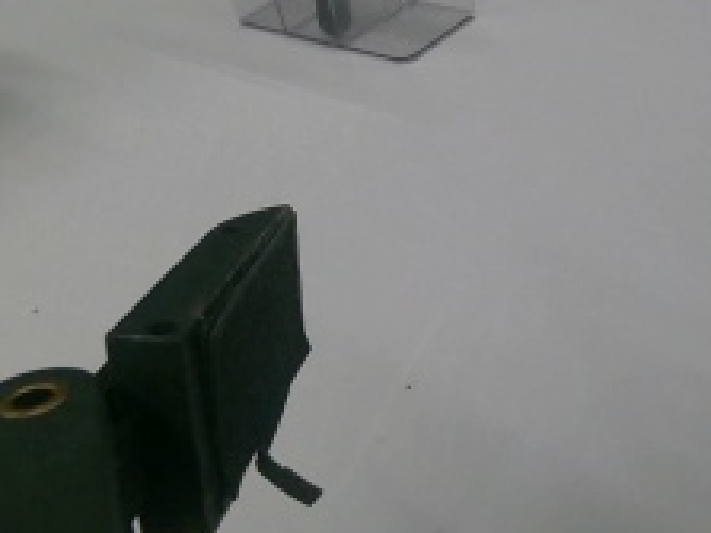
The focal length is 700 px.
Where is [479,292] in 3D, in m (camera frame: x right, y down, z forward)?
(0.038, 0.008, 0.206)

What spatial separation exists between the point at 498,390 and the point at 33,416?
0.423 ft

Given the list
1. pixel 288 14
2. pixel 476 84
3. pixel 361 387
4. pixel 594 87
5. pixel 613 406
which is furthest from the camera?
pixel 288 14

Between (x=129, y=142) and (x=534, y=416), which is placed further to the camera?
(x=129, y=142)

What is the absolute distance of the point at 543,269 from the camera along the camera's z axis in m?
0.206

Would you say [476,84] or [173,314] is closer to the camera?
[173,314]

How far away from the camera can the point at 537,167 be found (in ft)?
0.798

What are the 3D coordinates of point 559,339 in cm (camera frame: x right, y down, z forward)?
(5.6, 2.0, 18.5)

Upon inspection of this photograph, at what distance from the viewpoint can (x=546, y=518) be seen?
15.1cm

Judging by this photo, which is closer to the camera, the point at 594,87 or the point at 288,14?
the point at 594,87

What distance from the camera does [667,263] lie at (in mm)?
195

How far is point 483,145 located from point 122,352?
208mm

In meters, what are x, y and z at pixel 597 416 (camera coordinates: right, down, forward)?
(0.060, 0.037, 0.166)

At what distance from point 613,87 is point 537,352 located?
0.465 ft

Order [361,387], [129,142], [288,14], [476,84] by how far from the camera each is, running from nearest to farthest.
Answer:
[361,387] → [476,84] → [129,142] → [288,14]

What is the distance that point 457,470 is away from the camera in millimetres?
165

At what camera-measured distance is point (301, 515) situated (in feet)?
0.549

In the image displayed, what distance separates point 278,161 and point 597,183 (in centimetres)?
12.5

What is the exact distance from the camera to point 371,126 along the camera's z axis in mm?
287

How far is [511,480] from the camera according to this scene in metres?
0.160

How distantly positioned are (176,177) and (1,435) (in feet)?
0.753

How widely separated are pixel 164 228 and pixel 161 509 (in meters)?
0.195

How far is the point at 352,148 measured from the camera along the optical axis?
27.8cm
